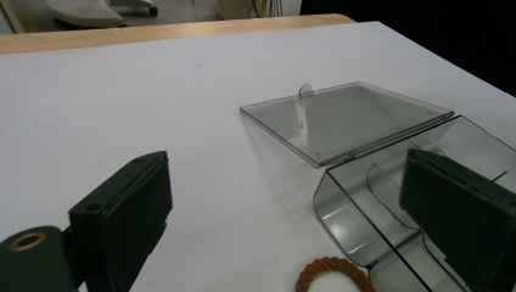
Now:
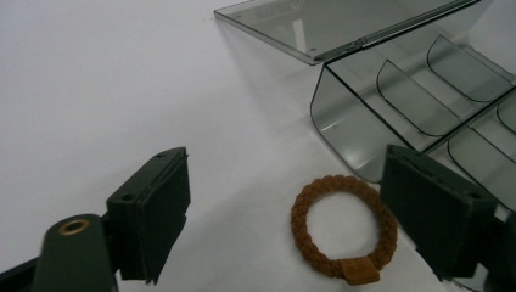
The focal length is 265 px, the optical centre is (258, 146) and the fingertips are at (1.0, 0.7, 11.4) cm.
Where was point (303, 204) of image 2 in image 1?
[305, 280]
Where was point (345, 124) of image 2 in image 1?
[340, 215]
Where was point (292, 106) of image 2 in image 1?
[298, 194]
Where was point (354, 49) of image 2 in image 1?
[349, 158]
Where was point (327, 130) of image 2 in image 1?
[327, 219]
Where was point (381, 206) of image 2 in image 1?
[368, 288]
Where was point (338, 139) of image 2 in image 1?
[335, 226]
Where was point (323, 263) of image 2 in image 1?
out of view
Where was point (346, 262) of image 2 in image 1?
out of view
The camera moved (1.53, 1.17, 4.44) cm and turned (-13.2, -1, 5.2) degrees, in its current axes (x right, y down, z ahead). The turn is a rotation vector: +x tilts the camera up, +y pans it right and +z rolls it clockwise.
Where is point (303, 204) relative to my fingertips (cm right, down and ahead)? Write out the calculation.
In image 1: (305, 280)
Lens distortion: small
Corrected for the turn = (305, 280) rotated by (13.2, 1, -5.2) degrees = (314, 206)
Shift in x = 314 - 303 = 11 px
Pixels from centre = 314 - 258 = 56 px
Depth = (focal length * move right - pixels from centre * move ahead) / shift = (265 * 1.53 - 56 * 4.44) / 11 = (405.45 - 248.64) / 11 = 156.81 / 11 = 14.3 cm
Right of the camera = (x - centre x) * depth / focal length = (303 - 258) * 14.3 / 265 = 2.4 cm
Down from the camera = (y - centre y) * depth / focal length = (204 - 146) * 14.3 / 265 = 3.1 cm
Offset = (right, down, depth) - fingertips = (2.4, 3.1, 14.3) - (1.0, 0.7, 11.4) = (1.4, 2.4, 2.9) cm
Between the fingers? no
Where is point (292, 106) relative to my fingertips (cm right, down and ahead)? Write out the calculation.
In image 1: (298, 194)
Lens distortion: small
Corrected for the turn = (298, 194) rotated by (13.2, 1, -5.2) degrees = (304, 129)
Shift in y = 129 - 106 = 23 px
Pixels from centre = 129 - 146 = -17 px
Depth = (focal length * move down - pixels from centre * move ahead) / shift = (265 * 1.17 - (-17) * 4.44) / 23 = (310.05 - (-75.48)) / 23 = 385.53 / 23 = 16.8 cm
Right of the camera = (x - centre x) * depth / focal length = (292 - 258) * 16.8 / 265 = 2.2 cm
Down from the camera = (y - centre y) * depth / focal length = (106 - 146) * 16.8 / 265 = -2.5 cm
Offset = (right, down, depth) - fingertips = (2.2, -2.5, 16.8) - (1.0, 0.7, 11.4) = (1.2, -3.2, 5.4) cm
Between the fingers? no
